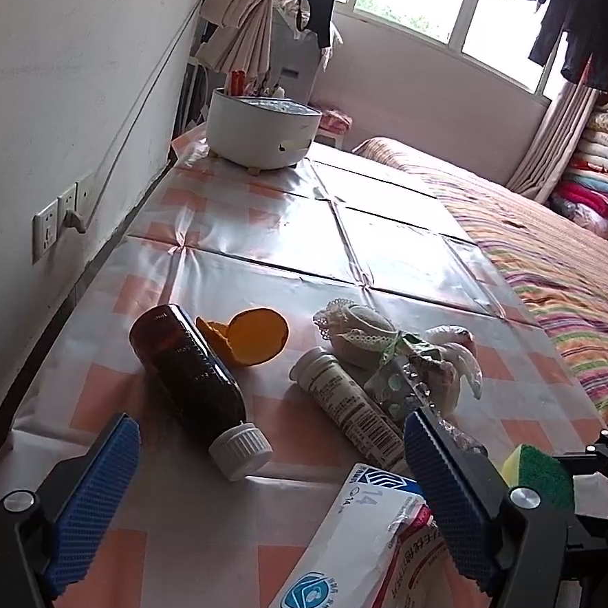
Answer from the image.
For the brown bottle at pixel (x=174, y=353), the stationary target, which direction must the white bottle at pixel (x=319, y=371) be moved horizontally in the image?

left

Is the brown bottle at pixel (x=174, y=353) more than 0.07 metres wide from edge to edge? (yes/no)

no

